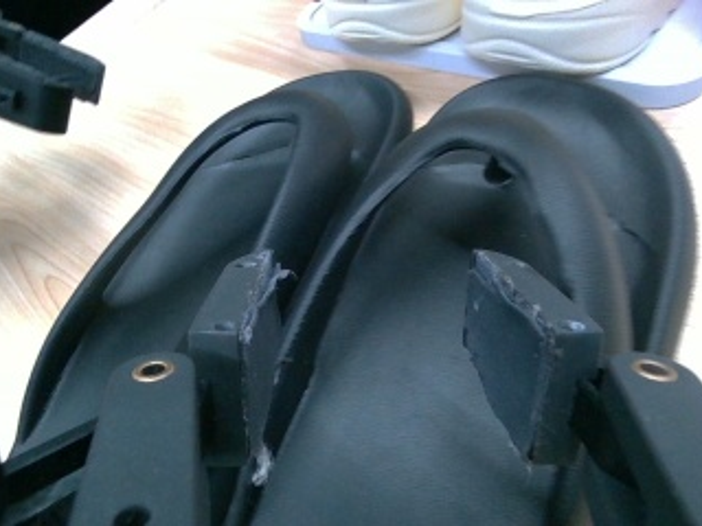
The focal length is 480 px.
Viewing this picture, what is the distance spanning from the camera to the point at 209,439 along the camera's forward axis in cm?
7.3

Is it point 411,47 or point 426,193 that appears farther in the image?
point 411,47

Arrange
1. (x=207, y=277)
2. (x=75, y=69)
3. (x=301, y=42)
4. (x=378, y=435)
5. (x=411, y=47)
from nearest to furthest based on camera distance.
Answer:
1. (x=378, y=435)
2. (x=207, y=277)
3. (x=75, y=69)
4. (x=411, y=47)
5. (x=301, y=42)

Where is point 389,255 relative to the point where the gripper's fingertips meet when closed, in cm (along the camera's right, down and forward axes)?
(1.0, -0.9, 7.4)

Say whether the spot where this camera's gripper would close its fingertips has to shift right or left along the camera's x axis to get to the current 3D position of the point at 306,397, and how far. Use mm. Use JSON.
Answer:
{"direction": "left", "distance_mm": 20}

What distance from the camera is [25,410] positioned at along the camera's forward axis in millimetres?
192

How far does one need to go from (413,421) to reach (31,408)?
158mm

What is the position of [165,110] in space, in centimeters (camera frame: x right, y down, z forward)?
(-12.8, -10.5, 32.3)

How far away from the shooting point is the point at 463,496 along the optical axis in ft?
0.39

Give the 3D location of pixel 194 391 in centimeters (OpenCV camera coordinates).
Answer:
(-2.1, 1.7, 6.3)

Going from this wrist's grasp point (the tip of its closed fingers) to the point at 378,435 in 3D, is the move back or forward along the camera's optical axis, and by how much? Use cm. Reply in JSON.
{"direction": "forward", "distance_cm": 3.1}

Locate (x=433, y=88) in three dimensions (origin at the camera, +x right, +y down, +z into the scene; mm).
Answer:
(45, -96, 263)

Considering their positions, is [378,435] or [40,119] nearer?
[378,435]

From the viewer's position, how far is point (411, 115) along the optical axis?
0.773 ft

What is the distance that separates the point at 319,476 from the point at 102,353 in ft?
0.35

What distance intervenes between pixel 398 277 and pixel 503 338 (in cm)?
9.4

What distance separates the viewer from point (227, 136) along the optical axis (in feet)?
0.75

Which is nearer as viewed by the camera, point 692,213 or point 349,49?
point 692,213

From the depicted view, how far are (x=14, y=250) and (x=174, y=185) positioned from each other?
0.13 m

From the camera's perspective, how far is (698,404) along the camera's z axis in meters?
0.06

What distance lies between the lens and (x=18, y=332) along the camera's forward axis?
0.24 meters

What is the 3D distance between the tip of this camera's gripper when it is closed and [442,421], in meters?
0.05

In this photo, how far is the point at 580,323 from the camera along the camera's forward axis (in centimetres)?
7.4

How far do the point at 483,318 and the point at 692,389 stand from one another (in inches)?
1.47

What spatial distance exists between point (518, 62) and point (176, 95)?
0.753 ft

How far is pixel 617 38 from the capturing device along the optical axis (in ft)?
0.67

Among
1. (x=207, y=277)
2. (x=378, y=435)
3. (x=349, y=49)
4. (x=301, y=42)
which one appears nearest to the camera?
(x=378, y=435)
